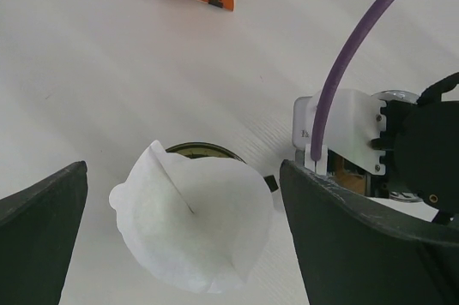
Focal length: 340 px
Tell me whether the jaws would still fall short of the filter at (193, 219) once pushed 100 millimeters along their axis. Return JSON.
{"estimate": false}
